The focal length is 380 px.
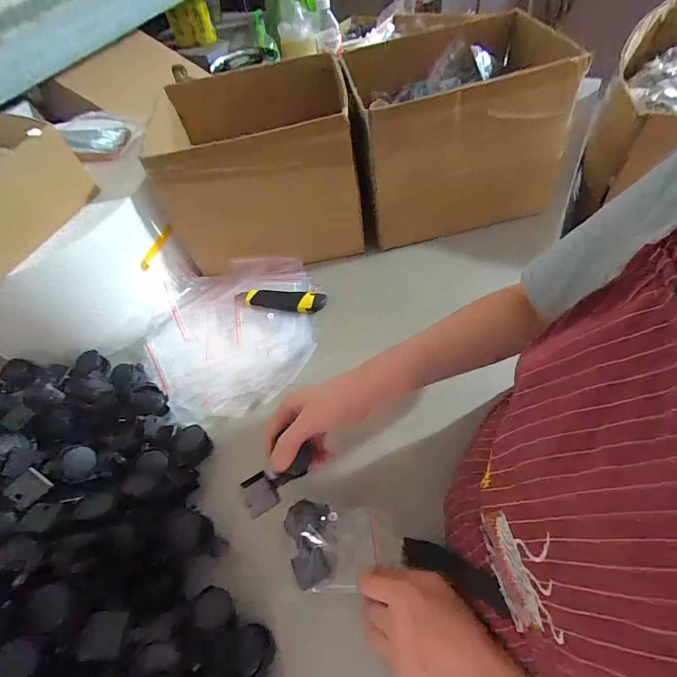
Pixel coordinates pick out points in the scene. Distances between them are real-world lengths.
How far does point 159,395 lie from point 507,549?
1.576ft

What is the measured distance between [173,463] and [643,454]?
48.7 centimetres

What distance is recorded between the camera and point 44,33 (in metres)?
0.73

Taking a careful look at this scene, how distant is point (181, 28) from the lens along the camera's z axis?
3.961ft

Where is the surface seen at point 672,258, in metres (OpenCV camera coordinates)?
(0.176, -0.042, 0.199)

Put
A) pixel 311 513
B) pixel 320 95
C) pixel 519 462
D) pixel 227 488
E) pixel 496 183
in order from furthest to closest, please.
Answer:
pixel 320 95 → pixel 496 183 → pixel 227 488 → pixel 311 513 → pixel 519 462

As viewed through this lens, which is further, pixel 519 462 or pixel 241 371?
pixel 241 371

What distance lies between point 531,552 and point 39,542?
45.3cm

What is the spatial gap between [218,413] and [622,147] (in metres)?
0.76

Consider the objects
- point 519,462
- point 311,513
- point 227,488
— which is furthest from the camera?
point 227,488

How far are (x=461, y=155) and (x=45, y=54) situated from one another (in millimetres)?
848

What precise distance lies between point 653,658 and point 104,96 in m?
1.11

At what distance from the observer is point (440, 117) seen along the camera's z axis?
20.47 inches

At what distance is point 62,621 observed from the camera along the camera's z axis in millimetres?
343

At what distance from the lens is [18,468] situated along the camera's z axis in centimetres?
45.8

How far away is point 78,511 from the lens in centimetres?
41.9

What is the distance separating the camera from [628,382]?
20.2 centimetres

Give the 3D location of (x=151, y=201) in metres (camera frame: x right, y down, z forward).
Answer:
(-0.291, -0.214, 0.589)

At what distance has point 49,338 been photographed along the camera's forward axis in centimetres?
59.9

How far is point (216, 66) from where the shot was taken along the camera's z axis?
1.08m

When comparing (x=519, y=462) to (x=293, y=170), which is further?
(x=293, y=170)

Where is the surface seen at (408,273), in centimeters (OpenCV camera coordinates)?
(12.6, -11.8, 68.5)

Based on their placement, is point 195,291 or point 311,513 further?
point 195,291
